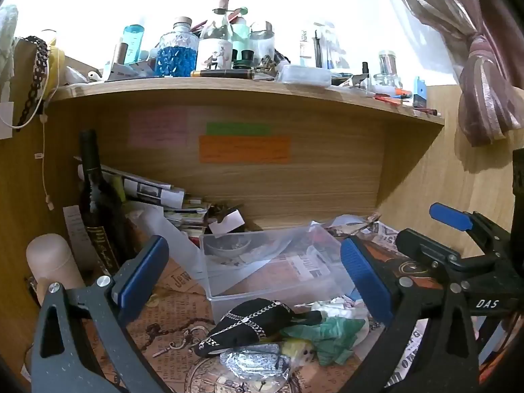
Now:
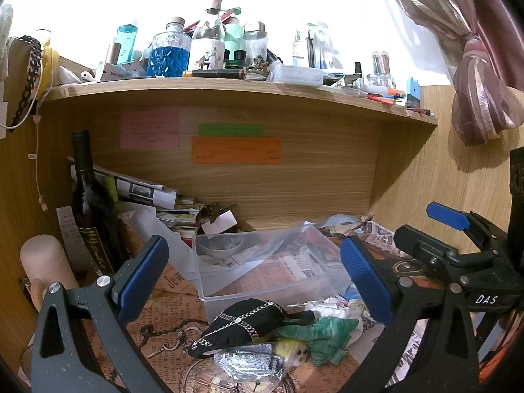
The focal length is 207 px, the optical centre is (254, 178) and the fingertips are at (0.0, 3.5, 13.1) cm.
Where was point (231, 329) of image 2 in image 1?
[238, 329]
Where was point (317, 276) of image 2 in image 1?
[324, 276]
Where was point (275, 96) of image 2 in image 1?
[283, 96]
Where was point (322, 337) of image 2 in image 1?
[328, 337]
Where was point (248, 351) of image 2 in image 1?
[254, 350]
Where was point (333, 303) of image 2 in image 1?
[340, 303]
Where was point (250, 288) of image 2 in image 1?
[257, 288]
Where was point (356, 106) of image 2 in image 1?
[364, 106]
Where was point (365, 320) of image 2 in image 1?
[371, 320]
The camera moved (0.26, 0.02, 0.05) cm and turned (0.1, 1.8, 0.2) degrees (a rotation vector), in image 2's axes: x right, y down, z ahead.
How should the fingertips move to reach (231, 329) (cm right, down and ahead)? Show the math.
Same point in image 1: (238, 329)
Lens distortion: too large to triangulate
Depth by eye ≈ 17.5 cm
Right of the camera ≈ -2.4 cm
Down from the camera ≈ 16.1 cm
Offset = (right, down, depth) − fingertips = (-2.4, 16.1, 17.5) − (0.0, 3.5, 13.1) = (-2.4, 12.6, 4.4) cm
Would the fingertips close on that exact spot? no
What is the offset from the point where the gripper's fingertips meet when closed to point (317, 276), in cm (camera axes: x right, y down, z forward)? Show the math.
Same point in image 1: (324, 276)
Lens distortion: too large to triangulate
Depth by eye ≈ 27.5 cm
Right of the camera ≈ 9.6 cm
Down from the camera ≈ 14.8 cm
Offset = (right, down, depth) − fingertips = (9.6, 14.8, 27.5) − (0.0, 3.5, 13.1) = (9.6, 11.3, 14.4) cm
Would the fingertips close on that exact spot? no
